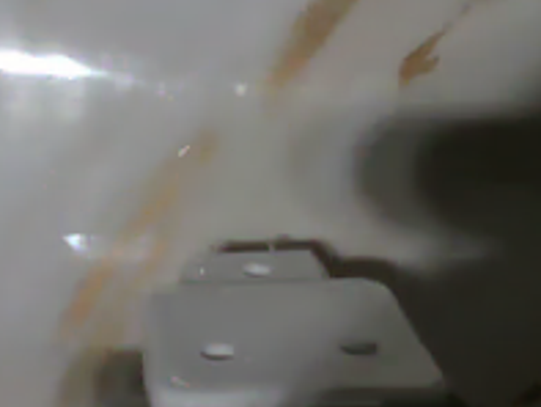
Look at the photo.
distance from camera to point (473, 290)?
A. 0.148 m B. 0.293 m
B.
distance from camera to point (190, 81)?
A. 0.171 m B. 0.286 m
B.
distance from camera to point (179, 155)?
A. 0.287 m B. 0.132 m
A.
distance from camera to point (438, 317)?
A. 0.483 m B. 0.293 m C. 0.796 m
B.
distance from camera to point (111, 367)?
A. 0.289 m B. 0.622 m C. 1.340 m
A.
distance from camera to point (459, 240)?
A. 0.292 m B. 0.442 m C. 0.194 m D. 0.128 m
A.
